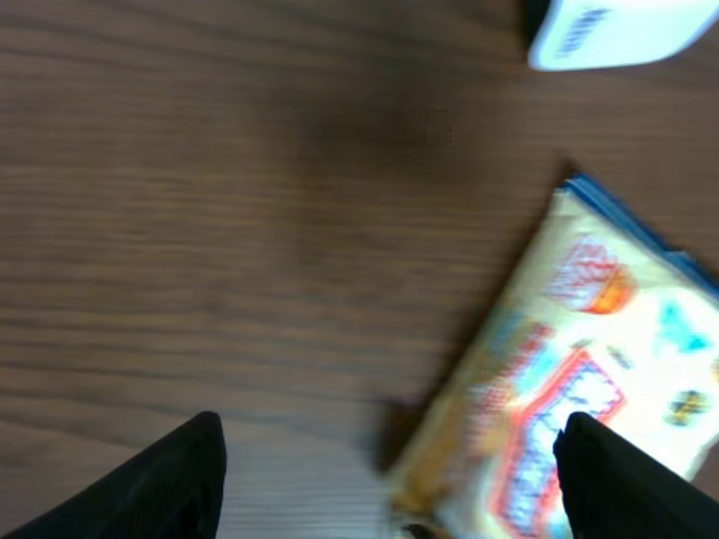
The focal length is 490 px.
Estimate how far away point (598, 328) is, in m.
0.218
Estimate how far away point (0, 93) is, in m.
0.229
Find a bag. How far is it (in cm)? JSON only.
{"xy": [625, 373], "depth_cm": 21.5}
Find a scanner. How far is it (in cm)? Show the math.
Location: (617, 30)
Edges: (522, 35), (700, 35)
Size in the image = 700 - 522 = 178 px
Actual size ≈ 8.2 cm
Depth = focal length · actual size / size in the image = 490 · 8.2 / 178 = 22.6 cm
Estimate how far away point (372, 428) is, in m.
0.234
